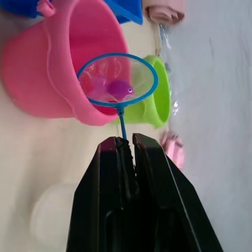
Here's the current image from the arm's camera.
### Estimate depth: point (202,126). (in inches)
Approximately 29 in

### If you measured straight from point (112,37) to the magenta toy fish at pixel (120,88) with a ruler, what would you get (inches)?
Approximately 3 in

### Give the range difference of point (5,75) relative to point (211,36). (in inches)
Approximately -19 in

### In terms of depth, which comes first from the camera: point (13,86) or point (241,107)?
Point (13,86)

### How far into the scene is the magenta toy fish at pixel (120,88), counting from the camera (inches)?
Approximately 7 in

